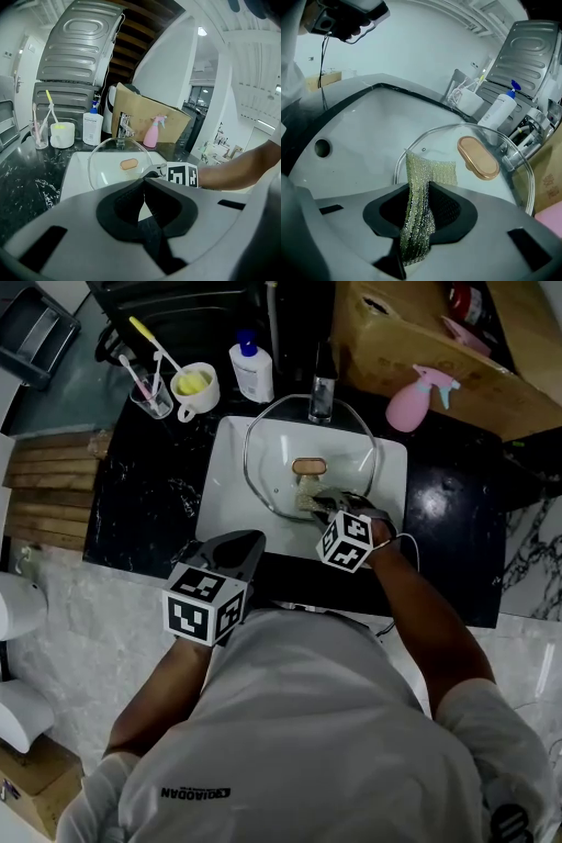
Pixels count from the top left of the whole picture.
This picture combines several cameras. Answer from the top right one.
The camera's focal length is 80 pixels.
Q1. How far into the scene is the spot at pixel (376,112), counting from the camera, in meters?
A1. 0.204 m

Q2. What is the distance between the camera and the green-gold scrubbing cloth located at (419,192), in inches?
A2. 3.8 in

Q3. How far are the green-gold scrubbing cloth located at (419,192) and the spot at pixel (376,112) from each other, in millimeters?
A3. 215 mm

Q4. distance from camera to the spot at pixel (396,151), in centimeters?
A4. 20.8 cm

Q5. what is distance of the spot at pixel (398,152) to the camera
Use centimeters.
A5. 20.9 cm

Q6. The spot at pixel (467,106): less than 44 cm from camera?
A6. yes

